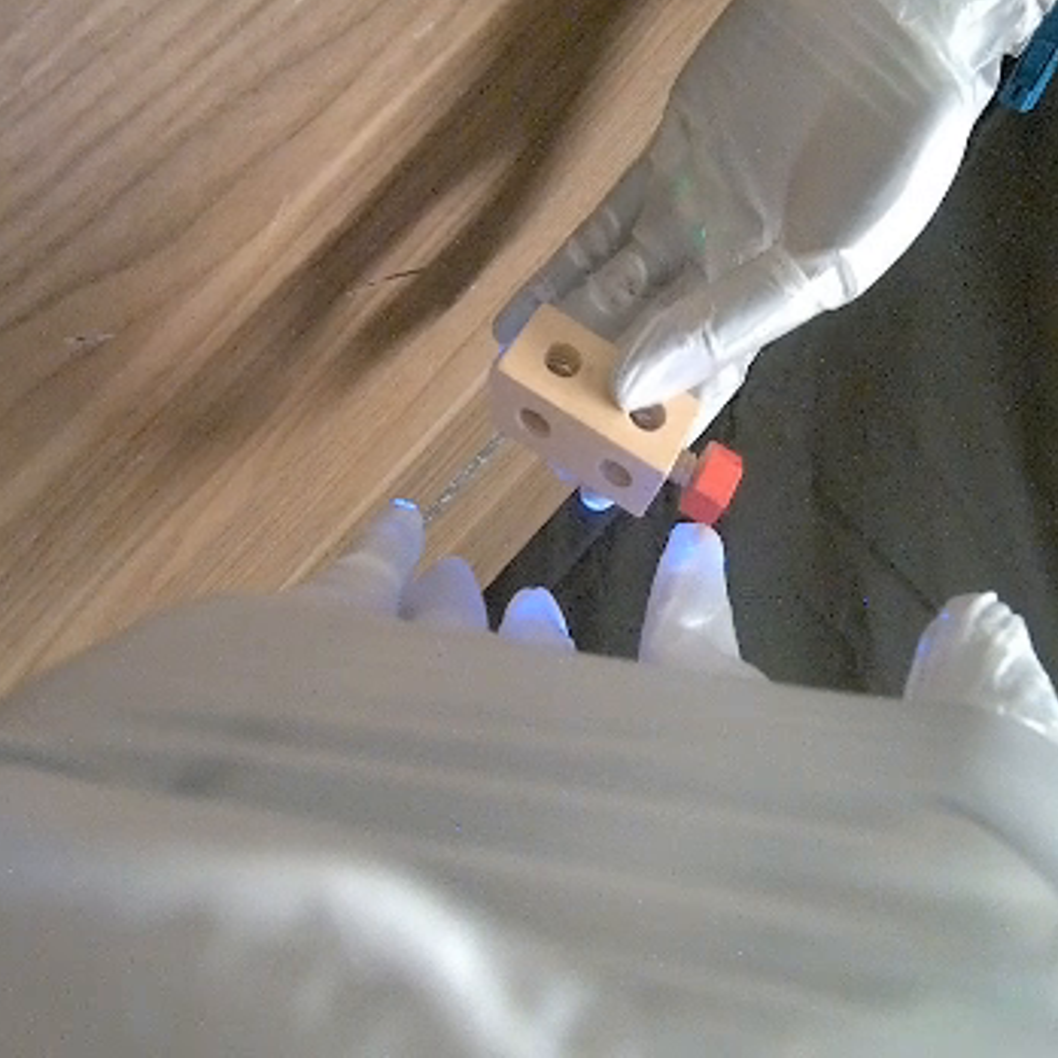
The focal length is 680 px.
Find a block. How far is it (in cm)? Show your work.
Pixel: (582, 408)
Edge pixels: (502, 357), (671, 466)
Span in the image = √((671 − 502)² + (466 − 357)²) = 201 px
True span ≈ 6.4 cm
Depth = focal length × true span ÷ span in the image = 680 × 6.4 ÷ 201 = 21.7 cm
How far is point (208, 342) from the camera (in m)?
0.22
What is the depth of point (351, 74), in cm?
20.0
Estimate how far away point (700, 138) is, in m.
0.23
